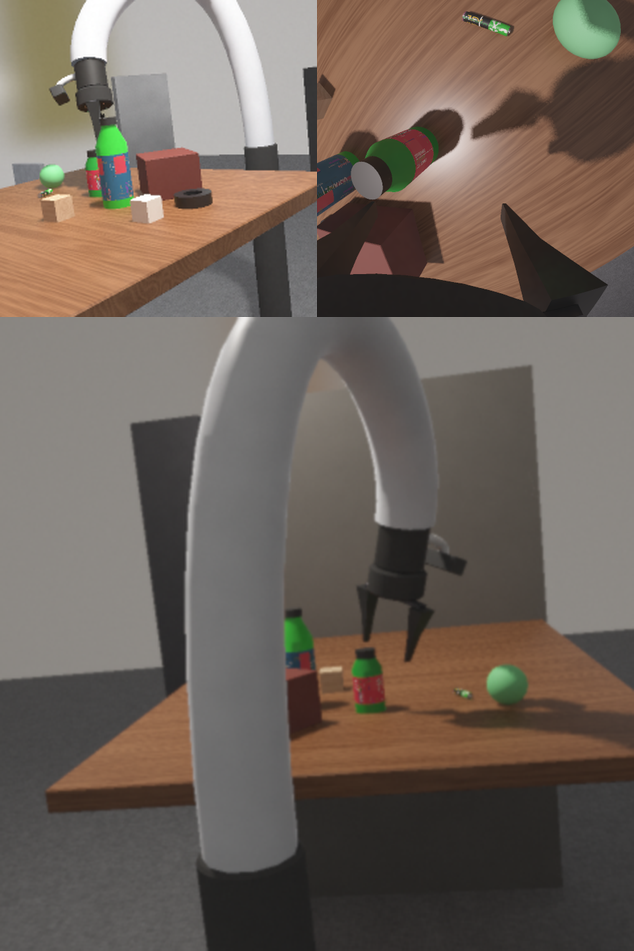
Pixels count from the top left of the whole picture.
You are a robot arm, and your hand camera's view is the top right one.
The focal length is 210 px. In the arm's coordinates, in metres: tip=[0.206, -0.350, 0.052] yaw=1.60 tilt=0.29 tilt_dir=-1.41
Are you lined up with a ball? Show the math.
Ball: at (587, 27)
Spot straight below the gripper: (470, 161)
Error right in the image ≈ 0.092 m
Error up in the image ≈ 0.124 m
Image right, in the arm's axes = (cos(yaw), sin(yaw)) = (cos(1.60), sin(1.60)) = (-0.029, 1.000)
Image up, in the arm's axes = (-sin(yaw), cos(yaw)) = (-1.000, -0.029)
Move = error right · image right + error up · image up = 0.092 · (-0.029, 1.000) + 0.124 · (-1.000, -0.029) = (-0.127, 0.088) m
Goal = tip + move = (0.206, -0.350) + (-0.127, 0.088) = (0.079, -0.262) m
Length of the move = √((-0.127)² + 0.088²) = 0.155 m
Lined up (within 0.02 m)? 0.155 ≥ 0.02, so no
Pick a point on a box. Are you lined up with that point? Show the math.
Box: at (383, 241)
Spot straight below the gripper: (470, 161)
Error right in the image ≈ -0.071 m
Error up in the image ≈ -0.070 m
Image right, in the arm's axes = (cos(yaw), sin(yaw)) = (cos(1.60), sin(1.60)) = (-0.029, 1.000)
Image up, in the arm's axes = (-sin(yaw), cos(yaw)) = (-1.000, -0.029)
Move = error right · image right + error up · image up = -0.071 · (-0.029, 1.000) + (-0.070) · (-1.000, -0.029) = (0.072, -0.069) m
Goal = tip + move = (0.206, -0.350) + (0.072, -0.069) = (0.278, -0.419) m
Length of the move = √(0.072² + (-0.069)²) = 0.100 m
Lined up (within 0.02 m)? 0.100 ≥ 0.02, so no
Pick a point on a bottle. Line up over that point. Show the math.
Bottle: at (394, 162)
Spot straight below the gripper: (470, 161)
Error right in the image ≈ -0.041 m
Error up in the image ≈ 0.021 m
Image right, in the arm's axes = (cos(yaw), sin(yaw)) = (cos(1.60), sin(1.60)) = (-0.029, 1.000)
Image up, in the arm's axes = (-sin(yaw), cos(yaw)) = (-1.000, -0.029)
Move = error right · image right + error up · image up = -0.041 · (-0.029, 1.000) + 0.021 · (-1.000, -0.029) = (-0.020, -0.042) m
Goal = tip + move = (0.206, -0.350) + (-0.020, -0.042) = (0.186, -0.392) m
Length of the move = √((-0.020)² + (-0.042)²) = 0.047 m
Lined up before moving (within 0.02 m)? 0.047 ≥ 0.02, so no
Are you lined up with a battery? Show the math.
Battery: at (486, 23)
Spot straight below the gripper: (470, 161)
Error right in the image ≈ 0.016 m
Error up in the image ≈ 0.135 m
Image right, in the arm's axes = (cos(yaw), sin(yaw)) = (cos(1.60), sin(1.60)) = (-0.029, 1.000)
Image up, in the arm's axes = (-sin(yaw), cos(yaw)) = (-1.000, -0.029)
Move = error right · image right + error up · image up = 0.016 · (-0.029, 1.000) + 0.135 · (-1.000, -0.029) = (-0.135, 0.012) m
Goal = tip + move = (0.206, -0.350) + (-0.135, 0.012) = (0.071, -0.338) m
Length of the move = √((-0.135)² + 0.012²) = 0.136 m
Lined up (within 0.02 m)? 0.136 ≥ 0.02, so no
